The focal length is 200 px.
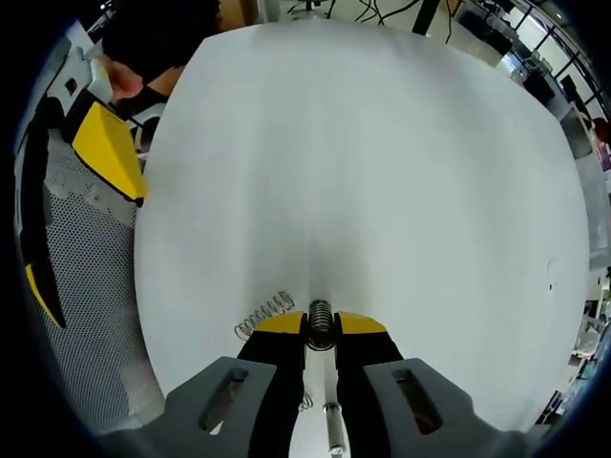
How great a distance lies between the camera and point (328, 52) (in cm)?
18.9

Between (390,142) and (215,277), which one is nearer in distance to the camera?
(215,277)

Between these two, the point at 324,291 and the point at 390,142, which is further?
the point at 390,142

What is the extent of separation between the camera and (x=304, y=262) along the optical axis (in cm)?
14.7

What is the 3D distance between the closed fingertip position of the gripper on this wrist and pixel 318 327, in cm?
1.5

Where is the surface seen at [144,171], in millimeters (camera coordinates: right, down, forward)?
(-189, -61, 162)

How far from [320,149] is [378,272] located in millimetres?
110

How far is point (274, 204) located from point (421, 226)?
0.121 metres

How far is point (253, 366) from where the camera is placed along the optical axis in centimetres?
5.4

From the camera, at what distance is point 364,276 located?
145 millimetres

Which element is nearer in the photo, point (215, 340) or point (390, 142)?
point (215, 340)

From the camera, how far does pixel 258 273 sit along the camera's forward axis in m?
0.145

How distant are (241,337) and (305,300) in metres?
0.062

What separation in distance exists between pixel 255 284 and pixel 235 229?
46 mm

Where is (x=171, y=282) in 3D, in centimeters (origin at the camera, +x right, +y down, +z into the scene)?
(-12.6, 5.1, 14.2)

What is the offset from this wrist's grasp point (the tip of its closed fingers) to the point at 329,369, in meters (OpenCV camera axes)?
(0.009, 0.053, 0.006)

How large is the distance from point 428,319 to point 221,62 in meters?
0.379

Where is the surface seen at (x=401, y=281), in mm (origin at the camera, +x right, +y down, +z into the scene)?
(69, 43, 144)

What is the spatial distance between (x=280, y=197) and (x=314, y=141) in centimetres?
5.7

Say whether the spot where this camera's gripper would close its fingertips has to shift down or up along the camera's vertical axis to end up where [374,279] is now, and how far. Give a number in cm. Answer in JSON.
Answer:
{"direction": "up", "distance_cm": 2.1}

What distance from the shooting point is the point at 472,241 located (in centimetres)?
14.9

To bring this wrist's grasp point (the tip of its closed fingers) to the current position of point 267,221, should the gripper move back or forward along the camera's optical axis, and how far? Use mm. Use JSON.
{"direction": "forward", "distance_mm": 26}

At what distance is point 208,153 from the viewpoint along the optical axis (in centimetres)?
16.2

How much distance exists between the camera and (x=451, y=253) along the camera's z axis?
148 millimetres

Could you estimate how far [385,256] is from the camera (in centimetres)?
14.7
